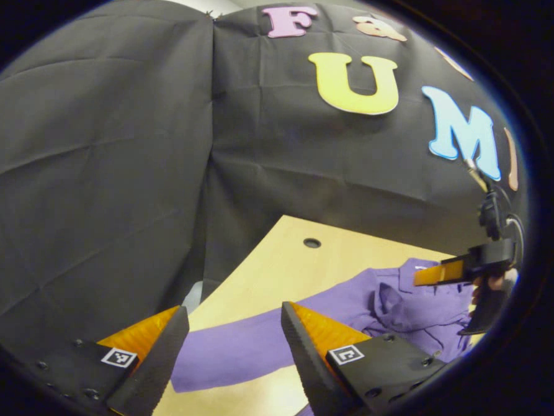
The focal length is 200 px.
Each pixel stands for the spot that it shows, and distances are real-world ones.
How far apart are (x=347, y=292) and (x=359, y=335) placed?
12.70 inches

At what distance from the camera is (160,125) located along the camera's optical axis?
0.584m

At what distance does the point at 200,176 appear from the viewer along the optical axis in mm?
852

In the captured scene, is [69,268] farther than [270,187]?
No

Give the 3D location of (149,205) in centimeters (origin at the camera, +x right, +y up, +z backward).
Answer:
(-46.4, 1.5, -61.8)

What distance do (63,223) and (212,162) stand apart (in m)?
0.664

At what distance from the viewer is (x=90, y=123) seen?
32.9 centimetres

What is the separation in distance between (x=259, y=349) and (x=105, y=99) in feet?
2.623

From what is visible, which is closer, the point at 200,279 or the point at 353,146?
the point at 353,146

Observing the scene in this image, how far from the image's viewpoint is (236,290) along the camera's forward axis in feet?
1.161

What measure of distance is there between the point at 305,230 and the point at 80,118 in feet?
2.667

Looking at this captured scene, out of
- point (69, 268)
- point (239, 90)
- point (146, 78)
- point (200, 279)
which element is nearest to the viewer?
point (69, 268)

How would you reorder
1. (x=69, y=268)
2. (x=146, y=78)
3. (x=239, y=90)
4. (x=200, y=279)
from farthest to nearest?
(x=200, y=279) > (x=239, y=90) > (x=146, y=78) > (x=69, y=268)

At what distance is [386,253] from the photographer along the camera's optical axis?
0.539 m

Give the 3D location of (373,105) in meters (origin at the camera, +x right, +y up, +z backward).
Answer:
(0.340, 0.379, -0.519)

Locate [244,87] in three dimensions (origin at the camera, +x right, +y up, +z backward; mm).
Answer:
(-99, 559, -663)

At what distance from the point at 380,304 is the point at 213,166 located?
2.732 feet

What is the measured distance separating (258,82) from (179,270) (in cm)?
101.0

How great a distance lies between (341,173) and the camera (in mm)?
654

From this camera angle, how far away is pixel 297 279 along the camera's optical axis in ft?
1.344

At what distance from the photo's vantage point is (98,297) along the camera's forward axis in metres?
0.411

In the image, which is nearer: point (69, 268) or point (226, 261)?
point (69, 268)

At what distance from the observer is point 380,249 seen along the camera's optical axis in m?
0.555
